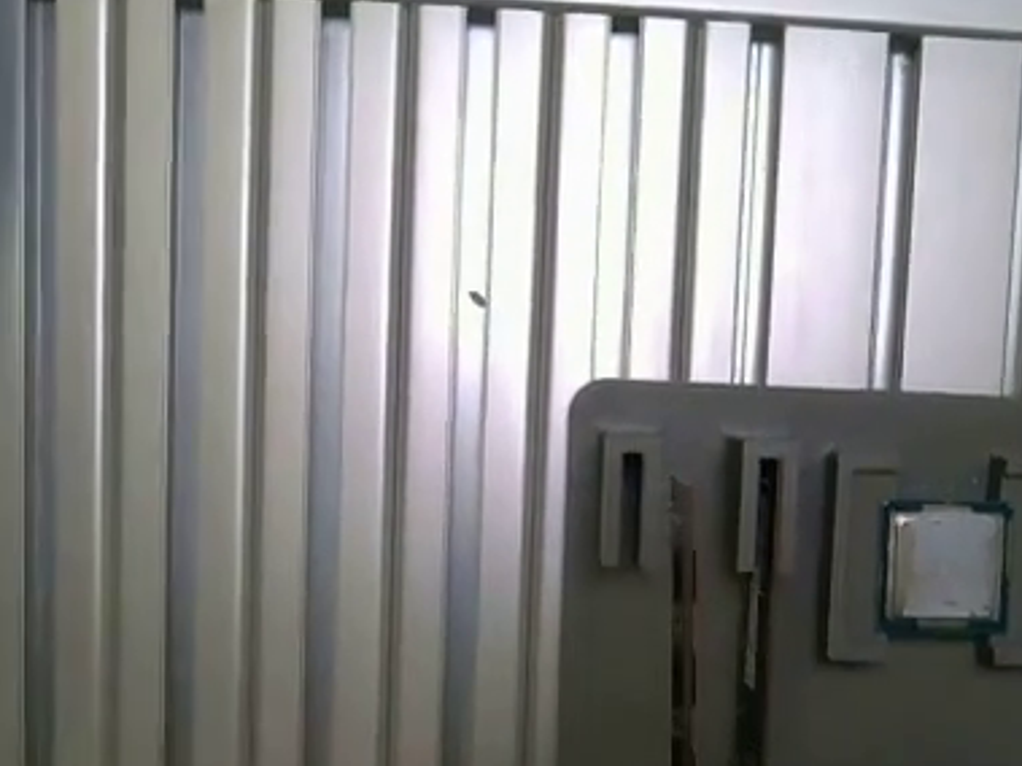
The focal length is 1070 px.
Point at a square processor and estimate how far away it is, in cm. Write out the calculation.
Pixel: (945, 548)
Edge pixels: (943, 634), (946, 502)
Span in the image = sqrt((946 - 943)^2 + (634 - 502)^2) = 132 px
Physical span ≈ 3.7 cm
Depth = focal length * physical span / span in the image = 1070 * 3.7 / 132 = 30.0 cm
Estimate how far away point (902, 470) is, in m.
0.295
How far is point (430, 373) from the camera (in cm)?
30.0
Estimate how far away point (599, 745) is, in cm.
30.2
